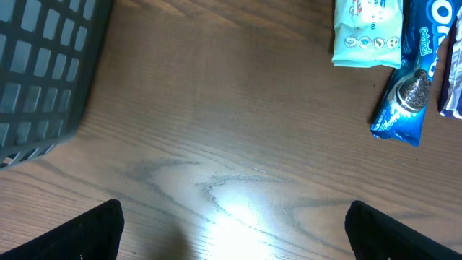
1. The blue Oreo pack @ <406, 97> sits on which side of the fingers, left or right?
From the hand's current position, the blue Oreo pack @ <406, 97> is to the right.
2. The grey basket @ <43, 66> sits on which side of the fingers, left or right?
From the hand's current position, the grey basket @ <43, 66> is to the left.
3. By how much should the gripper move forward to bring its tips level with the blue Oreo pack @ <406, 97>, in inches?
Along where the gripper points, the separation between its tips and the blue Oreo pack @ <406, 97> is 7.0 inches.
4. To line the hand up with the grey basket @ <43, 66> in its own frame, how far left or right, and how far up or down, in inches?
To center the grey basket @ <43, 66> on the tool axis, the gripper moves 7.0 inches left and 1.2 inches up.
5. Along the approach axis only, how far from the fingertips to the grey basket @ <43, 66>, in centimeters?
Measured along the approach axis, the fingertips are short of the grey basket @ <43, 66> by 15.3 centimeters.
